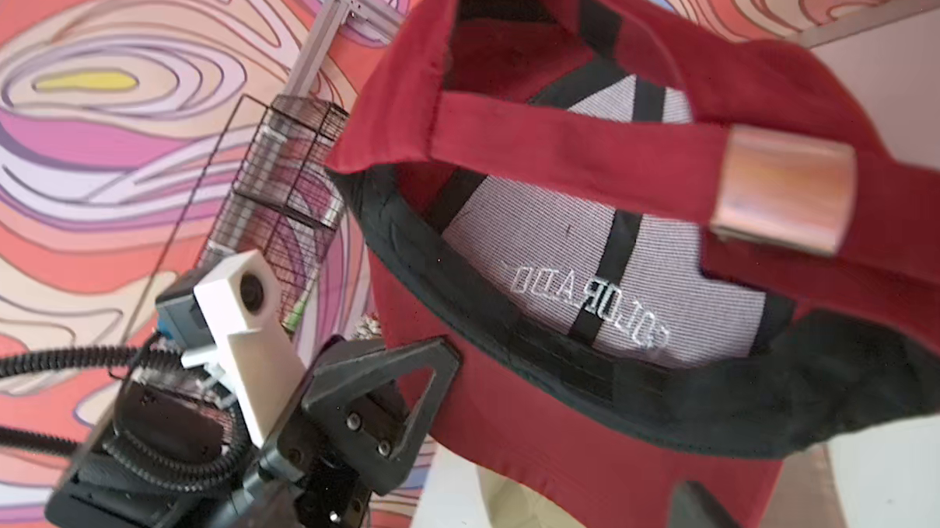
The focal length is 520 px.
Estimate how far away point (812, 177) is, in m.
0.09
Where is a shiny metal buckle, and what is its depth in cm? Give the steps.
Pixel: (783, 190)
Endpoints: (775, 244), (797, 135)
Size in the image = √((797 - 775)² + (244 - 135)²) = 111 px
Physical size ≈ 1.8 cm
Distance = focal length · physical size / size in the image = 520 · 1.8 / 111 = 8.4 cm
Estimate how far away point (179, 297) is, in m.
0.26
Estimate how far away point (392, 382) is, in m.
0.29
